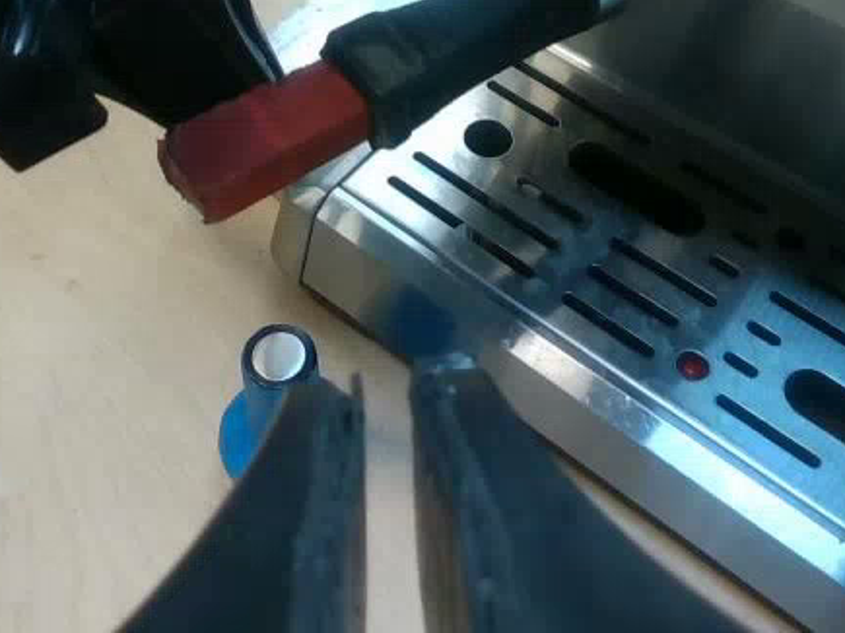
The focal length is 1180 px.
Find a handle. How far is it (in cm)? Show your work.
Pixel: (480, 32)
Opposite edges: (387, 10), (444, 105)
Size in the image = sqrt((444 - 387)^2 + (105 - 10)^2) = 111 px
True size: about 2.7 cm
Distance = focal length * true size / size in the image = 1180 * 2.7 / 111 = 28.7 cm
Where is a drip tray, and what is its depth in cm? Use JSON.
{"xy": [653, 265], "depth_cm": 42.3}
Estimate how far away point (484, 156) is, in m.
0.454
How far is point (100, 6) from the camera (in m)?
0.256
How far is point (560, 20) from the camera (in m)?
0.302
